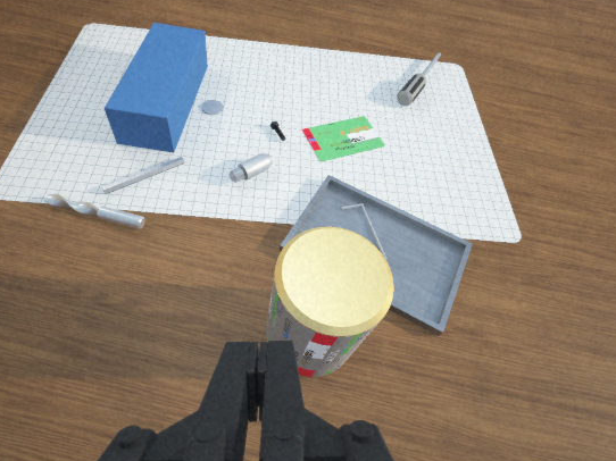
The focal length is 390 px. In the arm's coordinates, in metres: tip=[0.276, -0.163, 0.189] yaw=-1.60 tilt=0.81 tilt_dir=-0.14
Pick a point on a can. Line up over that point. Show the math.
Can: at (327, 296)
Going straight down, the gripper lands at: (249, 433)
Offset right in the image ≈ 0.042 m
Offset up in the image ≈ 0.060 m
Image right, in the arm's axes = (cos(yaw), sin(yaw)) = (cos(-1.60), sin(-1.60)) = (-0.029, -1.000)
Image up, in the arm's axes = (-sin(yaw), cos(yaw)) = (1.000, -0.029)
Move = offset right × image right + offset up × image up = 0.042 × (-0.029, -1.000) + 0.060 × (1.000, -0.029) = (0.059, -0.044) m
New position = tip + move = (0.276, -0.163) + (0.059, -0.044) = (0.335, -0.207) m
Length of the move = √(0.059² + (-0.044)²) = 0.074 m
Lined up to begin with (within 0.02 m)? 0.074 ≥ 0.02, so no
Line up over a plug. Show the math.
Plug: at (251, 167)
Going straight down, the gripper lands at: (249, 433)
Offset right in the image ≈ -0.004 m
Offset up in the image ≈ 0.241 m
Image right, in the arm's axes = (cos(yaw), sin(yaw)) = (cos(-1.60), sin(-1.60)) = (-0.029, -1.000)
Image up, in the arm's axes = (-sin(yaw), cos(yaw)) = (1.000, -0.029)
Move = offset right × image right + offset up × image up = -0.004 × (-0.029, -1.000) + 0.241 × (1.000, -0.029) = (0.241, -0.003) m
New position = tip + move = (0.276, -0.163) + (0.241, -0.003) = (0.517, -0.166) m
Length of the move = √(0.241² + (-0.003)²) = 0.241 m
Lined up to begin with (within 0.02 m)? 0.241 ≥ 0.02, so no
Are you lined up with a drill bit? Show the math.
Drill bit: at (98, 211)
Going straight down, the gripper lands at: (249, 433)
Offset right in the image ≈ -0.143 m
Offset up in the image ≈ 0.183 m
Image right, in the arm's axes = (cos(yaw), sin(yaw)) = (cos(-1.60), sin(-1.60)) = (-0.029, -1.000)
Image up, in the arm's axes = (-sin(yaw), cos(yaw)) = (1.000, -0.029)
Move = offset right × image right + offset up × image up = -0.143 × (-0.029, -1.000) + 0.183 × (1.000, -0.029) = (0.187, 0.138) m
New position = tip + move = (0.276, -0.163) + (0.187, 0.138) = (0.463, -0.025) m
Length of the move = √(0.187² + 0.138²) = 0.232 m
Lined up (within 0.02 m)? 0.232 ≥ 0.02, so no
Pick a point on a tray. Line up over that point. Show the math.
Tray: at (405, 245)
Going straight down, the gripper lands at: (249, 433)
Offset right in the image ≈ 0.147 m
Offset up in the image ≈ 0.160 m
Image right, in the arm's axes = (cos(yaw), sin(yaw)) = (cos(-1.60), sin(-1.60)) = (-0.029, -1.000)
Image up, in the arm's axes = (-sin(yaw), cos(yaw)) = (1.000, -0.029)
Move = offset right × image right + offset up × image up = 0.147 × (-0.029, -1.000) + 0.160 × (1.000, -0.029) = (0.156, -0.152) m
New position = tip + move = (0.276, -0.163) + (0.156, -0.152) = (0.432, -0.315) m
Length of the move = √(0.156² + (-0.152)²) = 0.218 m
Lined up to begin with (within 0.02 m)? 0.218 ≥ 0.02, so no
